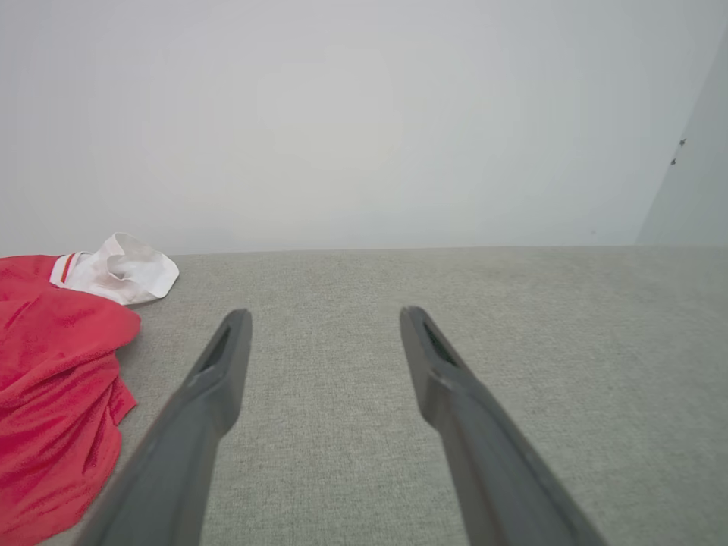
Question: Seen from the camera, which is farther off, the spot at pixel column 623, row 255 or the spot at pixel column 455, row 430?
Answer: The spot at pixel column 623, row 255

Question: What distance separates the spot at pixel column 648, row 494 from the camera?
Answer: ~224 mm

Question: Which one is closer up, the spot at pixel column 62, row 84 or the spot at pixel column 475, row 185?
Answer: The spot at pixel column 62, row 84

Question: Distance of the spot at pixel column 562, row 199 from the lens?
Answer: ~728 mm

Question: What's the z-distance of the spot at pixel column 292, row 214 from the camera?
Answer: ~656 mm

